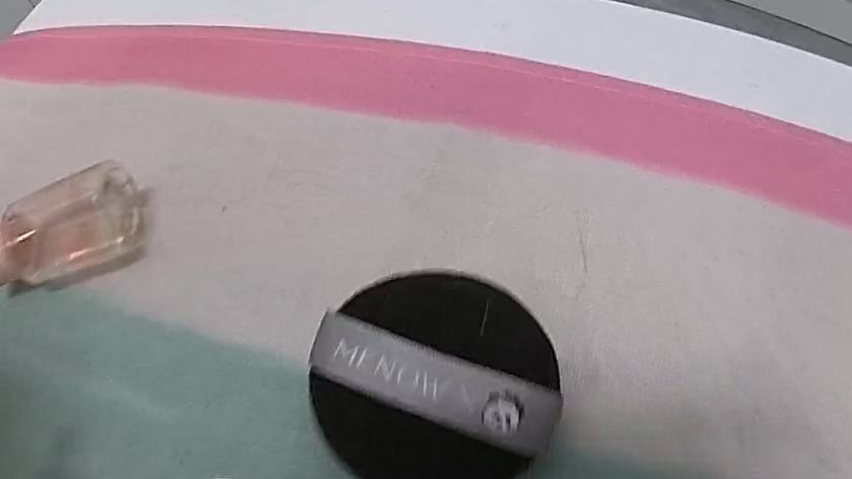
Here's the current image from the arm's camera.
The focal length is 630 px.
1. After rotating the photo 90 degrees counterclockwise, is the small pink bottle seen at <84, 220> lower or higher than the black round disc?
lower
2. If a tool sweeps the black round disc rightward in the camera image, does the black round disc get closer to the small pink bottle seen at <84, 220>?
no
